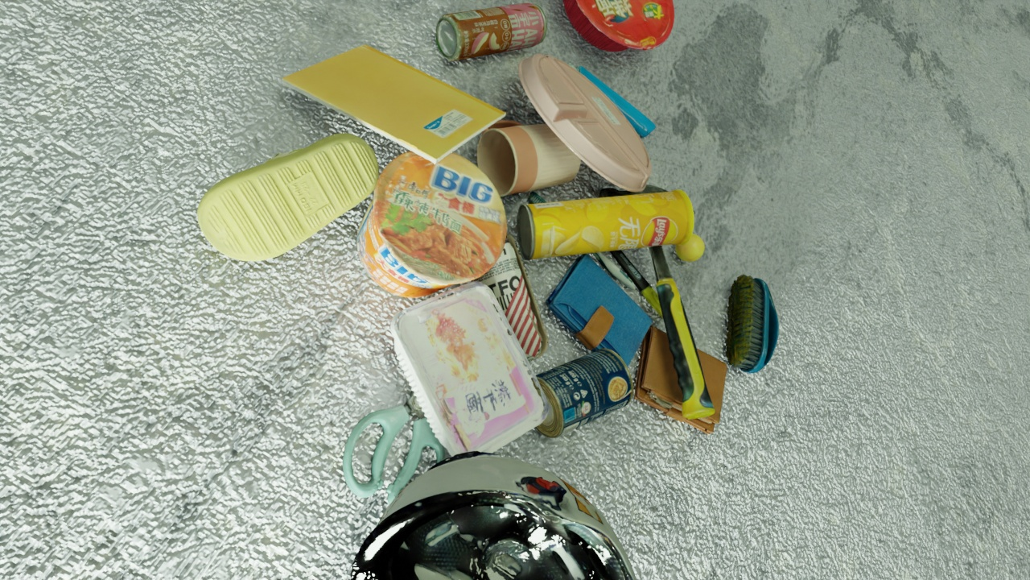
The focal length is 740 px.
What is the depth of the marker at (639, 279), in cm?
99.8
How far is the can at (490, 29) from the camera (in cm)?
97.0
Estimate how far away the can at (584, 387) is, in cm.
86.5
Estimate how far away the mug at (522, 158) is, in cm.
93.3
